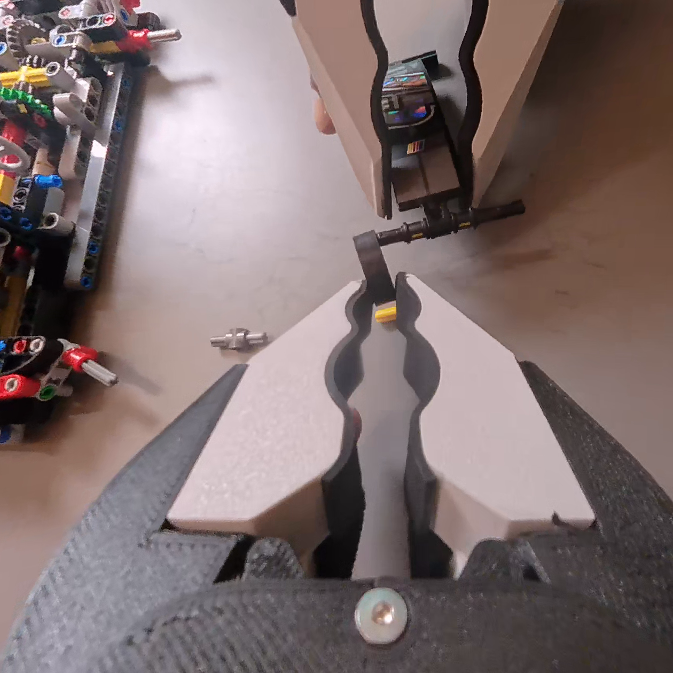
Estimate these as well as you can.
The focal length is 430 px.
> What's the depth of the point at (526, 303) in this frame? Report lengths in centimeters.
15.6 cm.
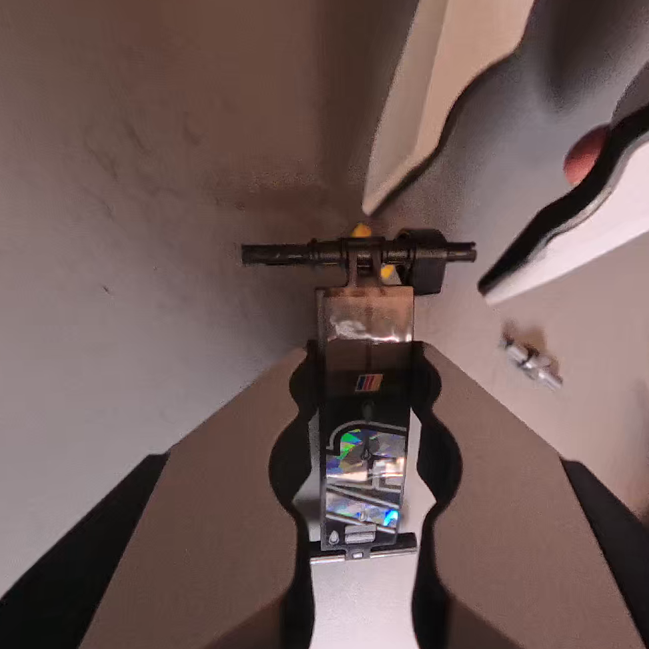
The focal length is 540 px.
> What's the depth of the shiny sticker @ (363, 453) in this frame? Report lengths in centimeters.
13.5 cm.
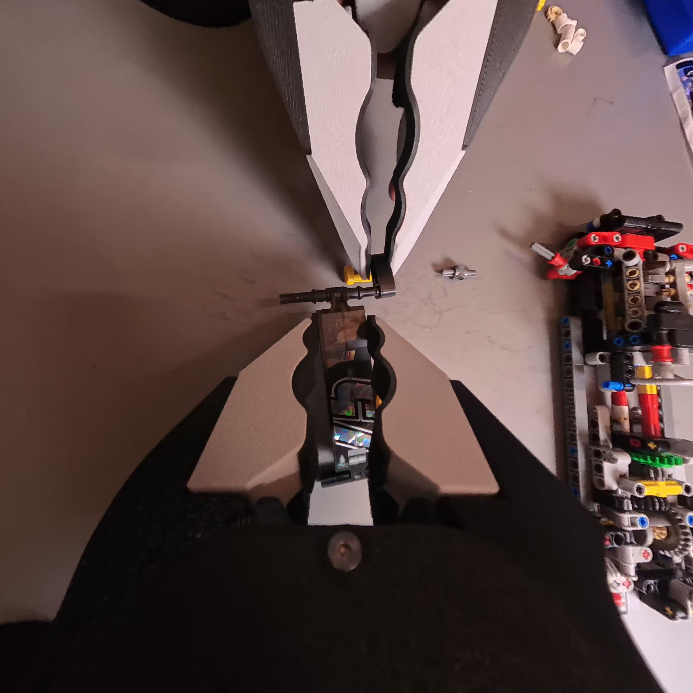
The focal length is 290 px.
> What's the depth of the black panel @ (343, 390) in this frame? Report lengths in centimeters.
13.8 cm.
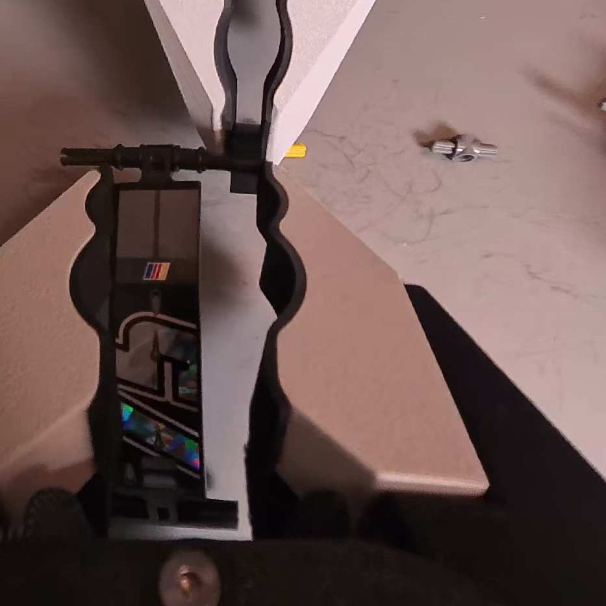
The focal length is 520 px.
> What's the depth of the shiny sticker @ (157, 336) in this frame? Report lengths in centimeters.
13.7 cm.
